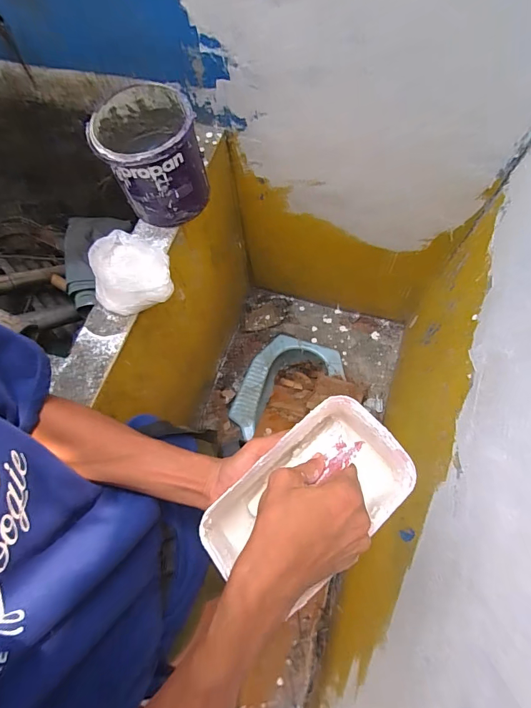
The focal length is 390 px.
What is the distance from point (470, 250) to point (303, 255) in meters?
0.474

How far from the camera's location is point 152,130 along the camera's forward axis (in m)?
0.773

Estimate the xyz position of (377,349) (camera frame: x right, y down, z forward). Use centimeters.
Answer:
(40.7, -1.5, 141.7)

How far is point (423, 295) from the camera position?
47.24 inches

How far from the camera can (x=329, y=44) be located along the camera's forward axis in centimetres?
67.0

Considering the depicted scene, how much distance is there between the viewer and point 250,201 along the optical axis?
3.540 feet

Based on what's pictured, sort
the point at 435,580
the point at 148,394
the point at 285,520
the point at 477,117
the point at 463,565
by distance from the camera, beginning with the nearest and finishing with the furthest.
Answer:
the point at 285,520 < the point at 463,565 < the point at 435,580 < the point at 477,117 < the point at 148,394

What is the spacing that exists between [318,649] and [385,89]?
1.440 metres

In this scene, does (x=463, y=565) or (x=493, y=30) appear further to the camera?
(x=493, y=30)

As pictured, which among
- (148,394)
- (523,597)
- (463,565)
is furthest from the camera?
(148,394)

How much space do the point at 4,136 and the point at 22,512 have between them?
1.267 metres

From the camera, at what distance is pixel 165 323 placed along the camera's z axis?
0.874 metres

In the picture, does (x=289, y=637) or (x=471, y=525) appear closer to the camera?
(x=471, y=525)

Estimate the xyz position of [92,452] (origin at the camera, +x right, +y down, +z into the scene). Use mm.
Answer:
(-179, 102, 400)

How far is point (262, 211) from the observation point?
43.51 inches

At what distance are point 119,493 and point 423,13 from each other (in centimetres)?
80.3

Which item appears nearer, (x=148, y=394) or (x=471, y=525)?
(x=471, y=525)

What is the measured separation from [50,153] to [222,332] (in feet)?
2.393

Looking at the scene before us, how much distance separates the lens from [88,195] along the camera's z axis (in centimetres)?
126.4

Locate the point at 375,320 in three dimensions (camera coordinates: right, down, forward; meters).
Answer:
(0.409, -0.125, 1.449)

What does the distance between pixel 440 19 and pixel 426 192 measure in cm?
33.4

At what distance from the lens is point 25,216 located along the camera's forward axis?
137.9 cm

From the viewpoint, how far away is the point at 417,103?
0.719 metres
